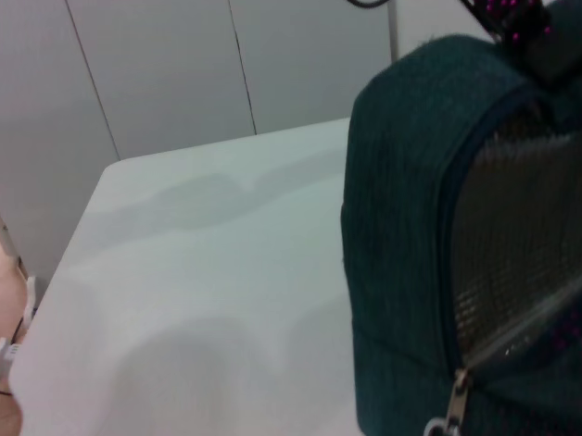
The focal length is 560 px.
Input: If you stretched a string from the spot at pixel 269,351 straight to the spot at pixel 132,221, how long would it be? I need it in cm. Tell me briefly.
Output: Around 26.7 centimeters, point to point.
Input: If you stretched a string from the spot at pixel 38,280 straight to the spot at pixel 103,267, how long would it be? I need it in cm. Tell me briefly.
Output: Around 145.2 centimeters, point to point.
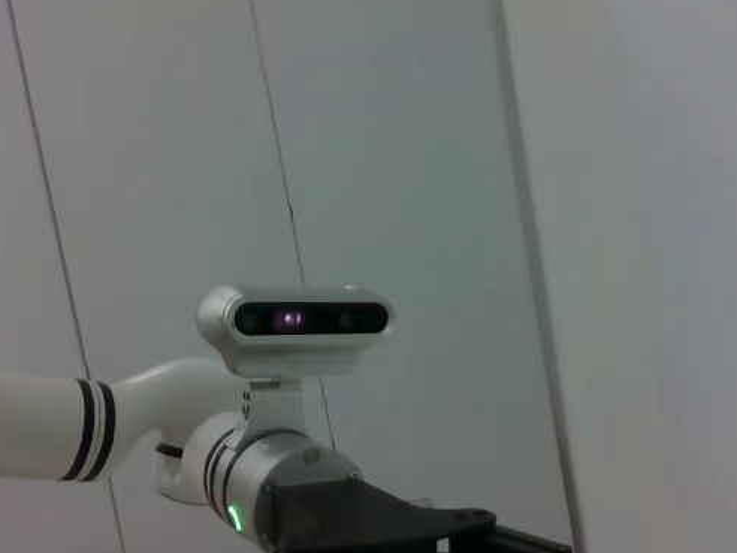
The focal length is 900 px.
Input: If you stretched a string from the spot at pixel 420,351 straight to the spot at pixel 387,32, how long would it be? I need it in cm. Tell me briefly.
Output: Around 47.2 centimeters, point to point.
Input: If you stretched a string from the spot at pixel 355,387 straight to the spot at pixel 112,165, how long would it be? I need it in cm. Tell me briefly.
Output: Around 47.2 centimeters, point to point.
